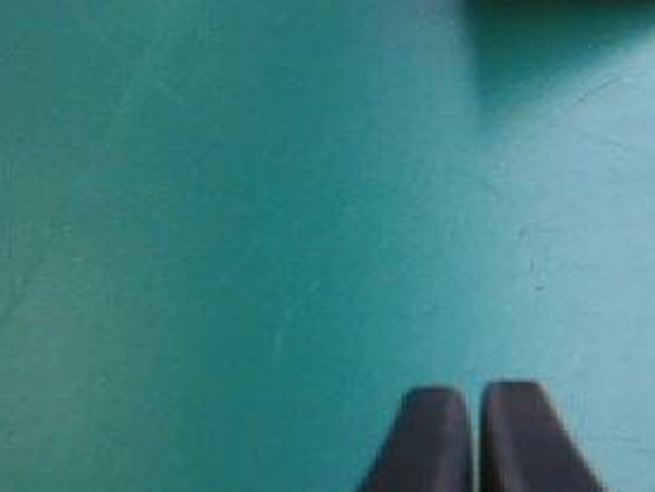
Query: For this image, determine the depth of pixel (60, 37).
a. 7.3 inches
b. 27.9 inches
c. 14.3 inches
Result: c. 14.3 inches
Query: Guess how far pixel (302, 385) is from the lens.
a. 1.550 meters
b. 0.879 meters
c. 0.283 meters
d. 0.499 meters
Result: c. 0.283 meters
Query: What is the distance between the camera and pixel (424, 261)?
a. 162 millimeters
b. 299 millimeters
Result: b. 299 millimeters
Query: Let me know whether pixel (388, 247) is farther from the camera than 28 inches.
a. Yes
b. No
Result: b. No
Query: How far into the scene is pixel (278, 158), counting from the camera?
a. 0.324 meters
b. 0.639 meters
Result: a. 0.324 meters
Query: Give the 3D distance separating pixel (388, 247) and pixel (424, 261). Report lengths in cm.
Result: 1.1 centimeters
